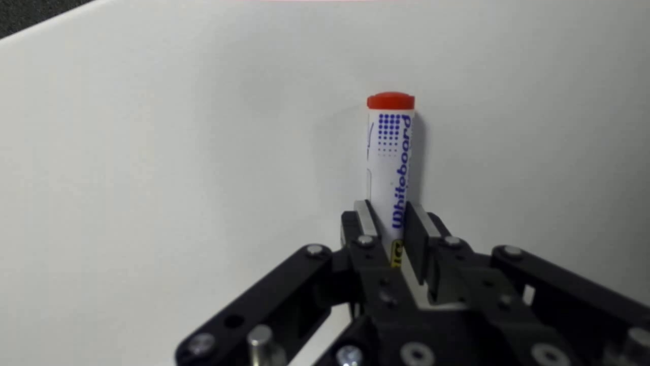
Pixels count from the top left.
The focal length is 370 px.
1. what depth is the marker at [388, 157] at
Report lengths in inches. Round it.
6 in
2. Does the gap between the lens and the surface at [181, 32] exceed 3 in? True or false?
True
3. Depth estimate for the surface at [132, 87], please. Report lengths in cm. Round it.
18 cm
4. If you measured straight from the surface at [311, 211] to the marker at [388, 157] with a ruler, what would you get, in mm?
51 mm
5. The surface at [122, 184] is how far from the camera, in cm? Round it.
19 cm
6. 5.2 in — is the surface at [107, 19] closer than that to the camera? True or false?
False
